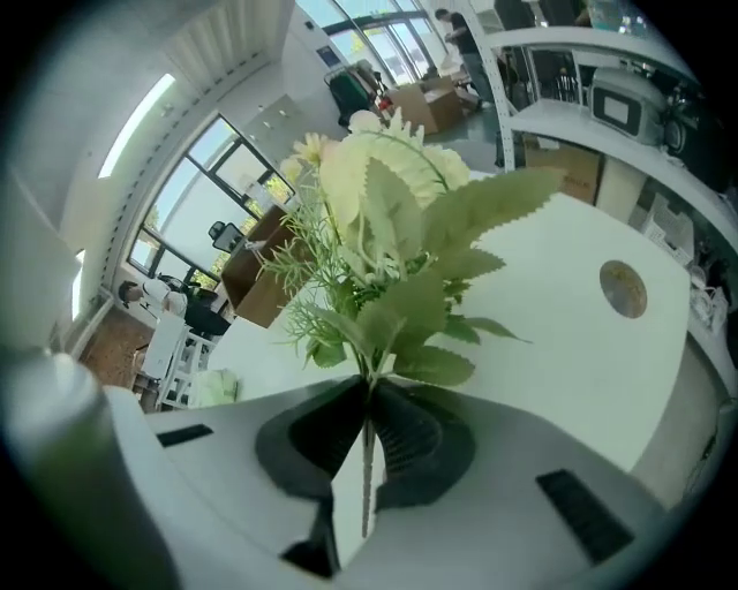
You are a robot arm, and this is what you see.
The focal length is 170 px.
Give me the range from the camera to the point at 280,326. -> It's roughly 11.1 inches from the lens.
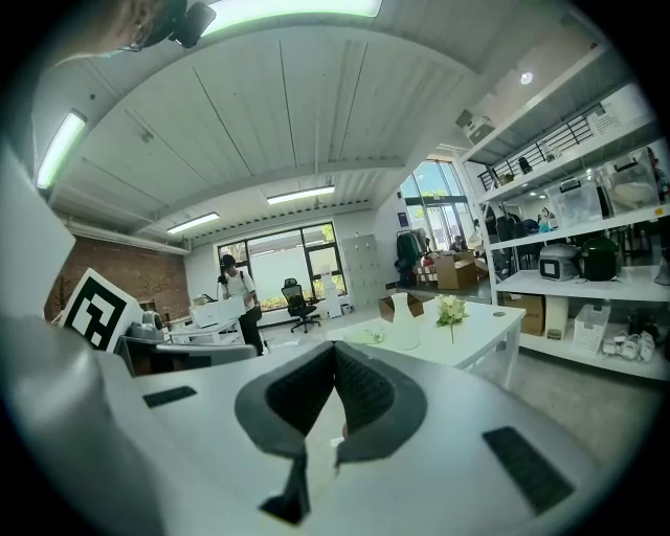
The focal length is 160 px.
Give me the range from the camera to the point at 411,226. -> It's roughly 172.8 inches from the lens.
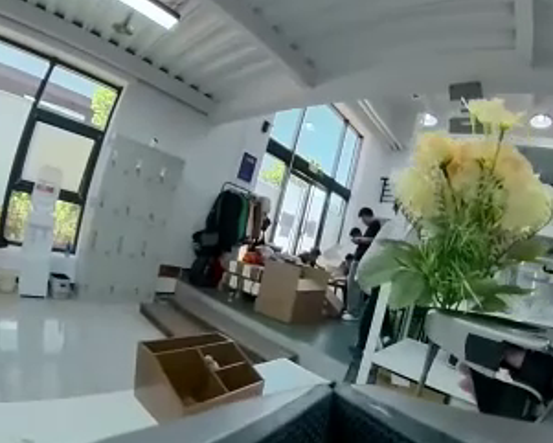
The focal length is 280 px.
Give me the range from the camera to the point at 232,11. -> It's roughly 75.3 inches from the lens.
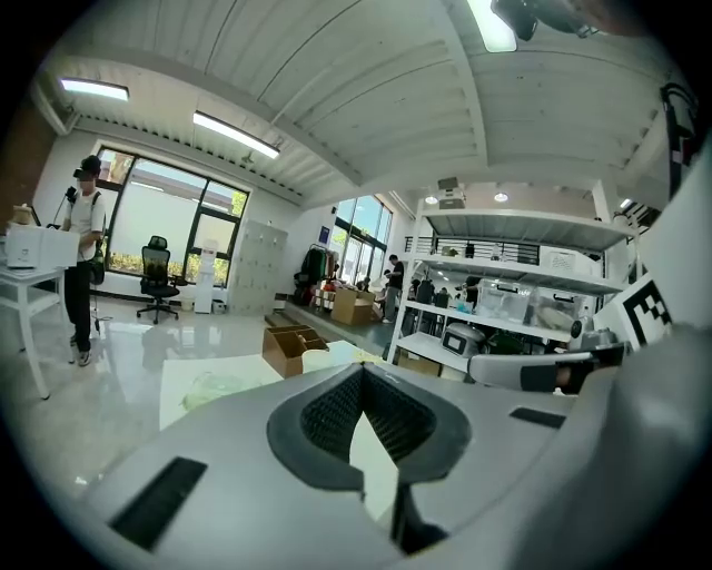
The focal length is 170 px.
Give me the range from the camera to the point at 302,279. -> It's roughly 145.7 inches from the lens.
